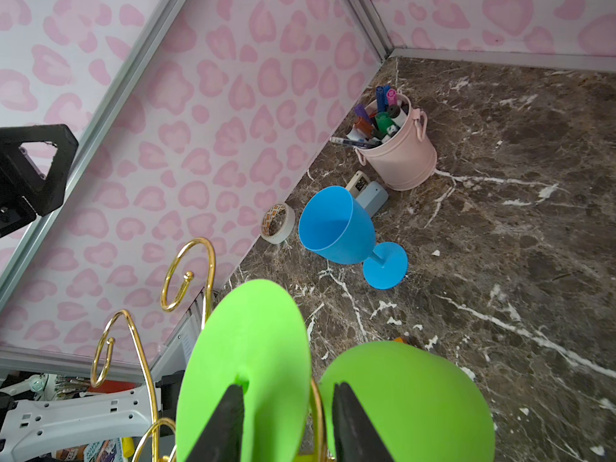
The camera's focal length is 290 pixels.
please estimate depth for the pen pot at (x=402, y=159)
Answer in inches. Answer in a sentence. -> Its depth is about 17.2 in.
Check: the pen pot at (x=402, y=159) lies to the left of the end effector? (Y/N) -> N.
